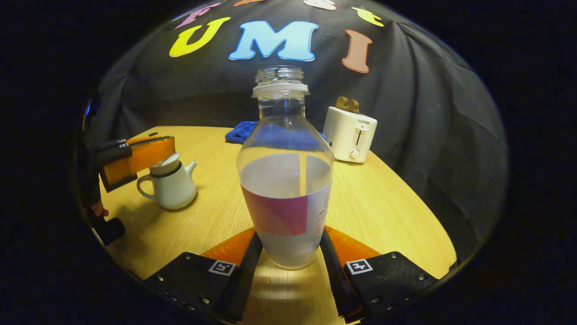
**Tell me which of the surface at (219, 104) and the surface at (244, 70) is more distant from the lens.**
The surface at (219, 104)

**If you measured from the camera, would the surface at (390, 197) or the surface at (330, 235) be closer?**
The surface at (330, 235)

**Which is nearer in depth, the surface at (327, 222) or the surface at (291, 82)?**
The surface at (291, 82)

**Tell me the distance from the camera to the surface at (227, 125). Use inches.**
About 21.8 inches

